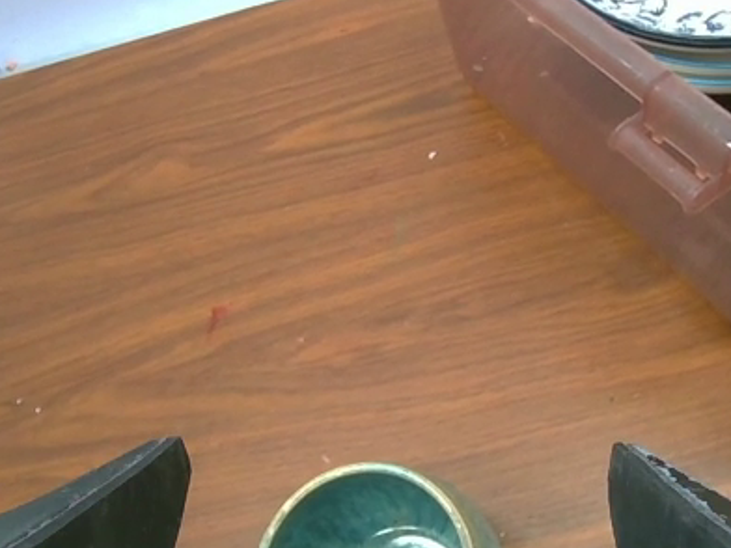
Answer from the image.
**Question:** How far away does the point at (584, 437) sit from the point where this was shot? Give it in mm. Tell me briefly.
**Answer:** Roughly 365 mm from the viewpoint.

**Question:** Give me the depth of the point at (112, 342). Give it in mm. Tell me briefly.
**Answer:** Looks like 480 mm.

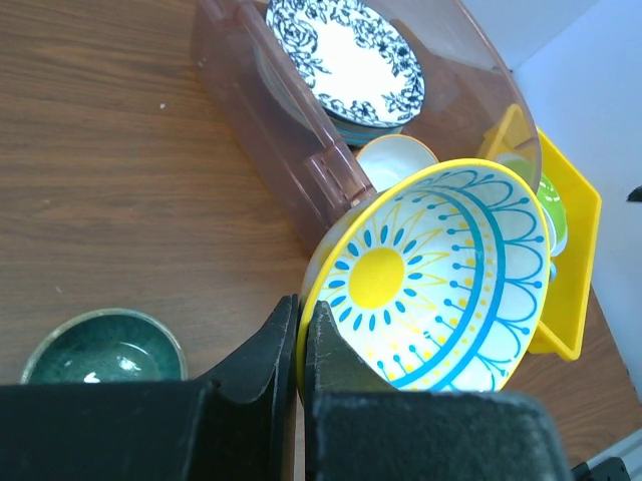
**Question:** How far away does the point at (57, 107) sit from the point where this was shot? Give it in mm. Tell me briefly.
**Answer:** Roughly 364 mm from the viewpoint.

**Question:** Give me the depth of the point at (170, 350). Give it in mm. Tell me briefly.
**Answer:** Looks like 269 mm.

